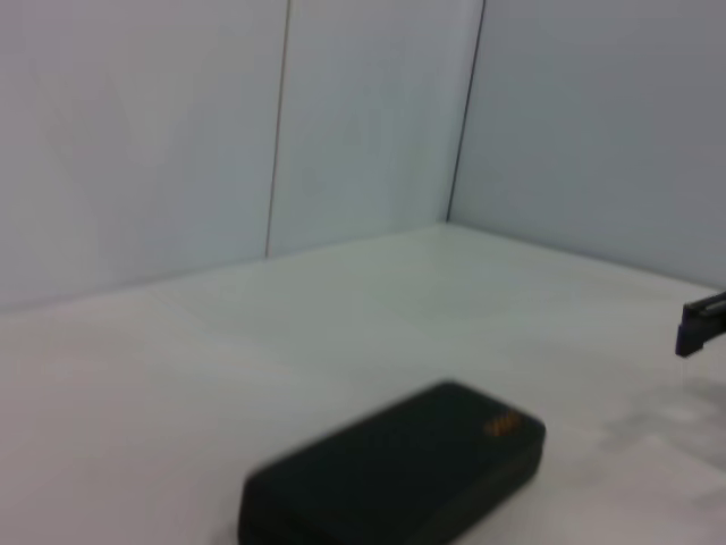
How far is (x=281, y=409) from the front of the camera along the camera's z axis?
0.40 meters

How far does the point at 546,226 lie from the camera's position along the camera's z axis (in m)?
0.93

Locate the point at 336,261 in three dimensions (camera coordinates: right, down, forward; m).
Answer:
(-0.019, -0.015, 0.688)

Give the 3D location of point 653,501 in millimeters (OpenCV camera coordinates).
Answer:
(153, 115, 358)

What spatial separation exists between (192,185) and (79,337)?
18.1 cm

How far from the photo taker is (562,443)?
403 mm

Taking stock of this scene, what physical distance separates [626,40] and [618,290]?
1.012 ft

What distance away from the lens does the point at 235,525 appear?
0.982 ft

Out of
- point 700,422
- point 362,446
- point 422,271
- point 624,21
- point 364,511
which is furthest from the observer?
point 624,21

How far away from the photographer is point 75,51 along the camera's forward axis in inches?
18.26

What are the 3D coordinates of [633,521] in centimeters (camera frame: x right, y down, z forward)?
(13.5, 11.9, 33.8)

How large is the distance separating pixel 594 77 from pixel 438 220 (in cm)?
27.0

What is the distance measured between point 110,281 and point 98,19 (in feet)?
0.62

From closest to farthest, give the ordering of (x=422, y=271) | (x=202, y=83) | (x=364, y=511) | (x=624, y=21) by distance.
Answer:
1. (x=364, y=511)
2. (x=202, y=83)
3. (x=422, y=271)
4. (x=624, y=21)

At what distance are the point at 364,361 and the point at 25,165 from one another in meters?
0.26

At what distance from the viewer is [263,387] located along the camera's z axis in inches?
16.42

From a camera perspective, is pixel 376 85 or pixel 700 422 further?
pixel 376 85

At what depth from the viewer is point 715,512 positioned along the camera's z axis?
355 millimetres

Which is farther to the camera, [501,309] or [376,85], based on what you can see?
[376,85]

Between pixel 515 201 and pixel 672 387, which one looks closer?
pixel 672 387

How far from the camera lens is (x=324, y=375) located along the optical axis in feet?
1.46

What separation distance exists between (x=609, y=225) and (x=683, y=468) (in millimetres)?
538

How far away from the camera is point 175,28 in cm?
52.4
